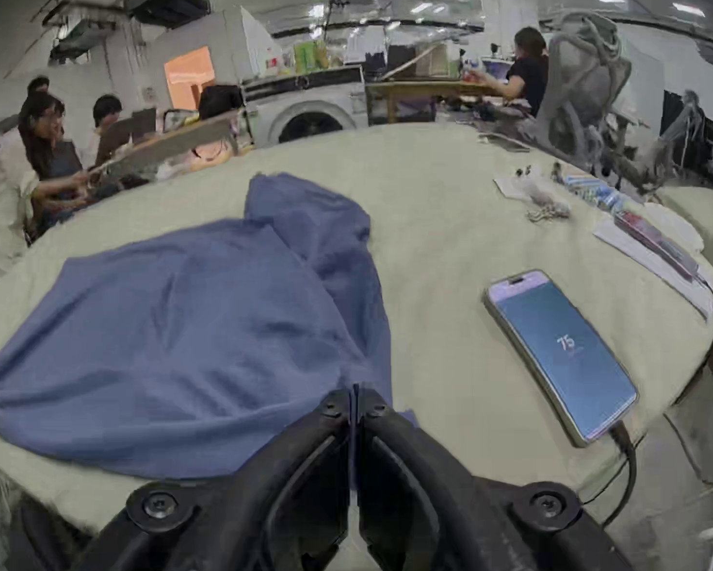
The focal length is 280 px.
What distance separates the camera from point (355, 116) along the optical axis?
1.188 m

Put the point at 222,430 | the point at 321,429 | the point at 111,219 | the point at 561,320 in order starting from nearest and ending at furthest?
the point at 321,429, the point at 222,430, the point at 561,320, the point at 111,219

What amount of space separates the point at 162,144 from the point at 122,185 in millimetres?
520

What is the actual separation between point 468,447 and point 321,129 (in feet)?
4.670

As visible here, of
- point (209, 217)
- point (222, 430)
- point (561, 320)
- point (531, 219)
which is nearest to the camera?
point (222, 430)

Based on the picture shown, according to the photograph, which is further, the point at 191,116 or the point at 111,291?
the point at 191,116

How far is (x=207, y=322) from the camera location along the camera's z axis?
21.4 centimetres

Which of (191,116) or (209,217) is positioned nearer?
(209,217)

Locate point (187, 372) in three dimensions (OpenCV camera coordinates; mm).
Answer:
(-126, 67, 176)

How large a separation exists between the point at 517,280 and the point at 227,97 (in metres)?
1.378

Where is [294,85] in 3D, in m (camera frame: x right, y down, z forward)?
(-0.286, -0.927, 1.042)

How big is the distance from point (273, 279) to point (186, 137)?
123.7 cm

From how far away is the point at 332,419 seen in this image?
0.087 metres

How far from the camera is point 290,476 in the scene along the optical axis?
0.207ft

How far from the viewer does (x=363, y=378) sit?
0.554 ft

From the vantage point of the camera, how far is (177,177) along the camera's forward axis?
840 millimetres

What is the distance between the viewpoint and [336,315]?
0.205 meters

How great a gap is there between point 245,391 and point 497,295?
20.5 centimetres

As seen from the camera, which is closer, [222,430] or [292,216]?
[222,430]

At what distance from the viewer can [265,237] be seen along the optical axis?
31.2 cm

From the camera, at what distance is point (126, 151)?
0.861m

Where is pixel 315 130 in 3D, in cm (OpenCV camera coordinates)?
(-20.7, -77.5, 123.3)

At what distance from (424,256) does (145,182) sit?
1.841 metres
